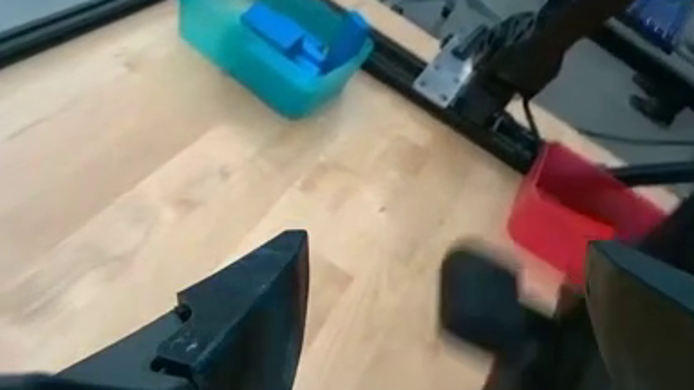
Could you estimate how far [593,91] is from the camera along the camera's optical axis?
274.9 cm

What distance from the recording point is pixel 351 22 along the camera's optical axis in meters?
0.627

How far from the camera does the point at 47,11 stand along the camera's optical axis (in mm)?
1887

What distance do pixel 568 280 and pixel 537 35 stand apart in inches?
10.48

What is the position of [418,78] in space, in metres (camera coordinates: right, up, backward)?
(0.092, 0.149, -0.740)

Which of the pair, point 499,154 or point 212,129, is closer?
point 212,129

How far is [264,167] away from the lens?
22.38 inches

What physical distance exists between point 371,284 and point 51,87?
33.1 cm

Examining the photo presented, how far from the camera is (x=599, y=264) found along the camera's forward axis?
3.93 inches

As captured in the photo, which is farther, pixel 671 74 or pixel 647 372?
pixel 671 74

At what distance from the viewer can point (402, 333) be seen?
0.500 m

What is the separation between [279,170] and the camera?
0.572 m

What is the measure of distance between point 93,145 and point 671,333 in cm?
51.0

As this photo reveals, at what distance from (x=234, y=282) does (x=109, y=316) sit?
14.69 inches

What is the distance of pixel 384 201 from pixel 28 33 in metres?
0.364

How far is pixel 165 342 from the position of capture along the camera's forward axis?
0.225ft

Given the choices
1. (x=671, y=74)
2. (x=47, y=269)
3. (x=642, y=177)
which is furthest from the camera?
(x=671, y=74)

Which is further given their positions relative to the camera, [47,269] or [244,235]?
[244,235]

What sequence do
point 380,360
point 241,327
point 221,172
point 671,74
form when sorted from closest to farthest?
point 241,327, point 380,360, point 221,172, point 671,74

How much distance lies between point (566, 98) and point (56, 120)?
2484 mm

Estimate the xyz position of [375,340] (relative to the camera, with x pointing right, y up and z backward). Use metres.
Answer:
(0.024, -0.119, -0.486)

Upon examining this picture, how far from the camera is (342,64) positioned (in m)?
0.649

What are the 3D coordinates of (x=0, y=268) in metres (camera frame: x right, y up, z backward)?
(-0.232, -0.049, -0.419)
